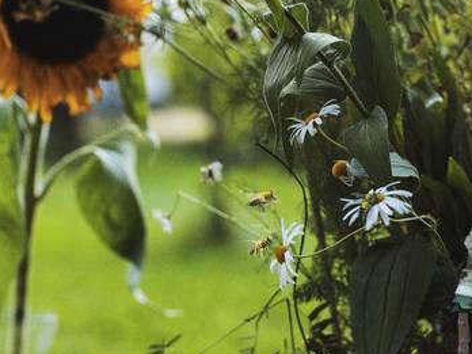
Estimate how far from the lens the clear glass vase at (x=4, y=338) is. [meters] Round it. It's about 1.59 meters away.
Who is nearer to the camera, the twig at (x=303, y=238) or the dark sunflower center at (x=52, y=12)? The twig is in front.
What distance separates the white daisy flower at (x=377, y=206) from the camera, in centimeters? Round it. That's 111 centimeters.
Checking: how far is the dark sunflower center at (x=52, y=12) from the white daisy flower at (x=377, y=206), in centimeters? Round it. Around 41 centimeters, point to point.
